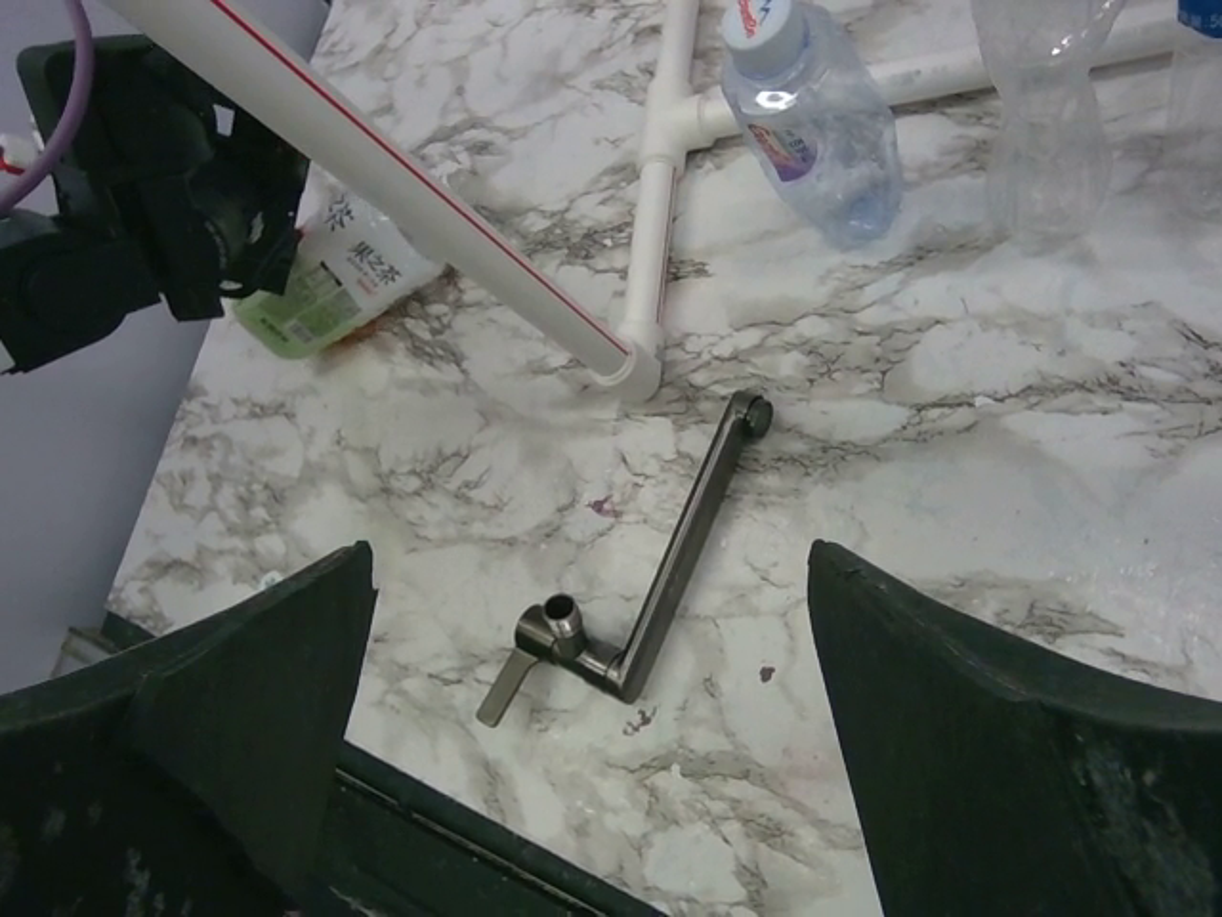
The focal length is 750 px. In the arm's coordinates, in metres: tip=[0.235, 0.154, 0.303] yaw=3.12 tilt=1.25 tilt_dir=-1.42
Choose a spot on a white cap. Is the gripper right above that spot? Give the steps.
White cap: pixel (760, 29)
Where the gripper would land: (867, 664)
Error right in the image: about 0.023 m, after correcting for the viewing angle (in raw pixels, the point is left of the landing spot)
Error up in the image: about 0.237 m
Image right, in the arm's axes = (cos(yaw), sin(yaw)) = (cos(3.12), sin(3.12)) = (-1.000, 0.022)
Image up, in the arm's axes = (-sin(yaw), cos(yaw)) = (-0.022, -1.000)
Move = error right * image right + error up * image up = 0.023 * (-1.000, 0.022) + 0.237 * (-0.022, -1.000) = (-0.028, -0.236) m
New position = tip + move = (0.235, 0.154) + (-0.028, -0.236) = (0.207, -0.082) m
Distance to move = sqrt((-0.028)^2 + (-0.236)^2) = 0.238 m
Lined up (within 0.02 m)? 0.238 >= 0.02, so no
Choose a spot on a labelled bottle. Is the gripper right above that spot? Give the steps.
Labelled bottle: pixel (1194, 115)
Where the gripper would land: (867, 664)
Error right in the image: about 0.197 m
Error up in the image: about 0.258 m
Image right, in the arm's axes = (cos(yaw), sin(yaw)) = (cos(3.12), sin(3.12)) = (-1.000, 0.022)
Image up, in the arm's axes = (-sin(yaw), cos(yaw)) = (-0.022, -1.000)
Move = error right * image right + error up * image up = 0.197 * (-1.000, 0.022) + 0.258 * (-0.022, -1.000) = (-0.203, -0.254) m
New position = tip + move = (0.235, 0.154) + (-0.203, -0.254) = (0.032, -0.100) m
Distance to move = sqrt((-0.203)^2 + (-0.254)^2) = 0.325 m
Lined up (within 0.02 m)? 0.325 >= 0.02, so no
